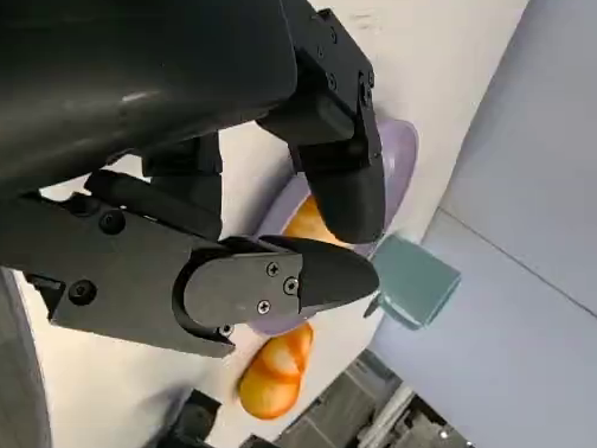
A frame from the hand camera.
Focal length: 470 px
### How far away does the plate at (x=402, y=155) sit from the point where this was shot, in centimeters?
39.6 centimeters

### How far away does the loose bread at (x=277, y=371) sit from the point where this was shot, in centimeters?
46.5 centimeters

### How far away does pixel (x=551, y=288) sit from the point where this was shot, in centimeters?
61.1 centimeters

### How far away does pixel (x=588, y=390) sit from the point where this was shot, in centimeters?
62.5 centimeters

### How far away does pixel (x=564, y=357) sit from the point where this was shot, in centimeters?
63.4 centimeters

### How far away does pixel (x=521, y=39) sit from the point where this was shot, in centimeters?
52.7 centimeters

